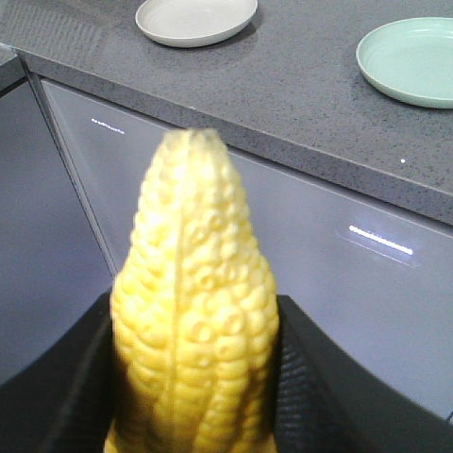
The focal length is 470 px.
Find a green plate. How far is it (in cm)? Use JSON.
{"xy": [427, 61], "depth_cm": 63.3}
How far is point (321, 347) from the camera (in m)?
0.09
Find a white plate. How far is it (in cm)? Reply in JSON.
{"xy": [173, 23], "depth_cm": 80.7}
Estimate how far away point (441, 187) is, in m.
0.49
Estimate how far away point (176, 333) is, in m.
0.09
